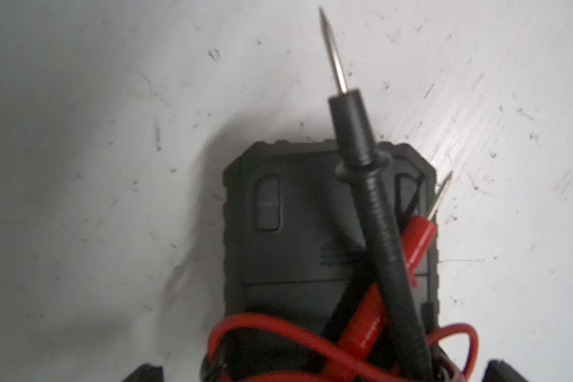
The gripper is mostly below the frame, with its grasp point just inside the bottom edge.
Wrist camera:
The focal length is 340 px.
How far forward is the black meter at pixel (281, 231), measured from the fingertips along where the gripper points?
1.4 cm.
to reach the leads at pixel (245, 324) the gripper should move how much each direction in its frame
A) 2.0 cm right, 2.1 cm up, 0.1 cm back
B) 2.0 cm left, 2.1 cm up, 0.1 cm back
C) 2.0 cm right, 2.1 cm down, 0.1 cm back
D) 2.0 cm left, 2.1 cm down, 0.1 cm back
B
To have my jaws aim straight at the black meter at pixel (281, 231), which way in my camera view: up or down?
A) up
B) down
A
Does the black meter at pixel (281, 231) lie on the left-hand or right-hand side of the gripper?
A) right
B) left
B
